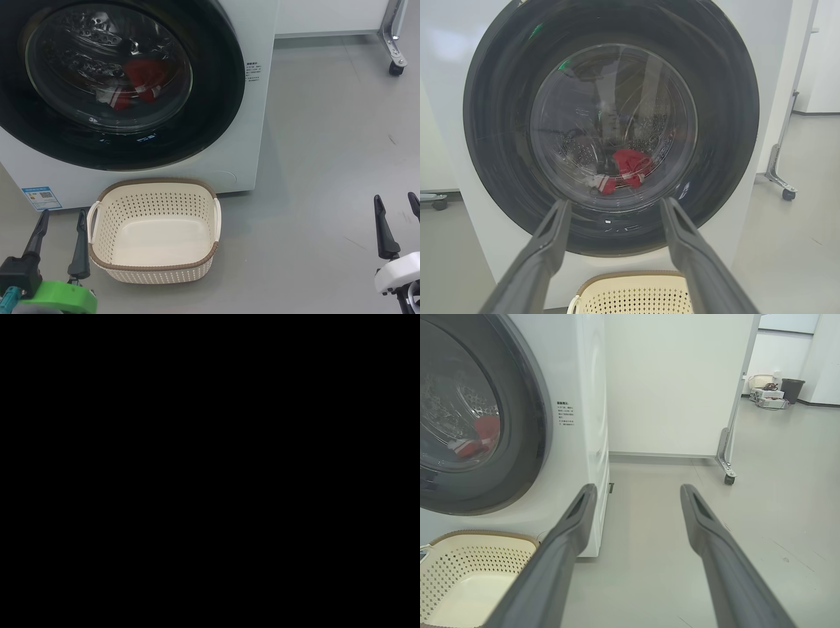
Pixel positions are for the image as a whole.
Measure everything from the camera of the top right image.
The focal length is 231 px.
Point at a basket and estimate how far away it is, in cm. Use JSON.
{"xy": [635, 300], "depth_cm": 50.0}
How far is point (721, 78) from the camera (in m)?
0.341
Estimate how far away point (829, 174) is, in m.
1.225
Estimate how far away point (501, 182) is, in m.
0.367
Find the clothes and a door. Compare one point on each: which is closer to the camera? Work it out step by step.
Clothes: at (630, 164), depth ≈ 49.2 cm
Door: at (499, 140), depth ≈ 35.0 cm
Compare the depths: 35.0 < 49.2
Closer to the camera: door
